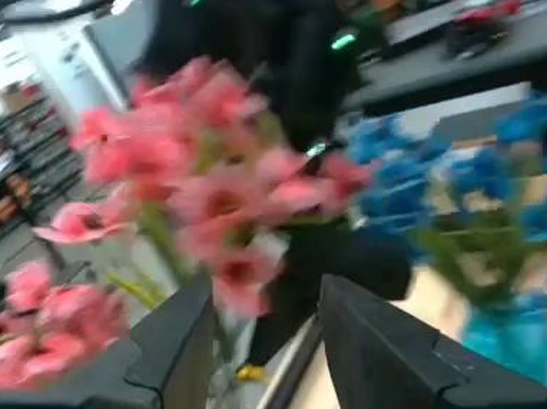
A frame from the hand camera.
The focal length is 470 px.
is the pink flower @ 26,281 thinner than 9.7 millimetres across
No
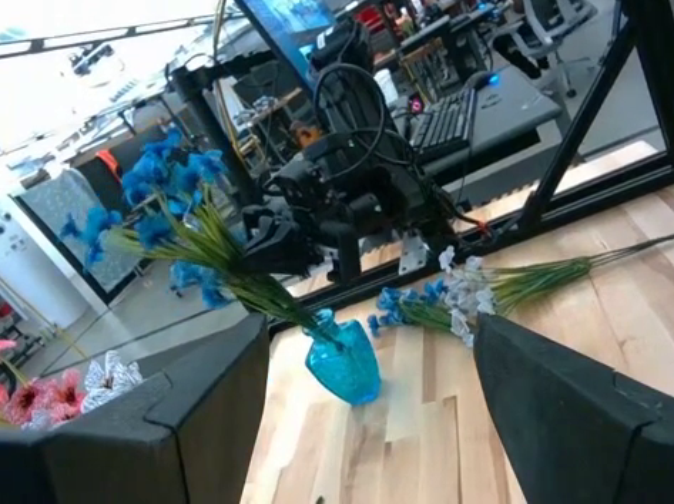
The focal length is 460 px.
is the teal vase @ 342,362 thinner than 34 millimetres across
No
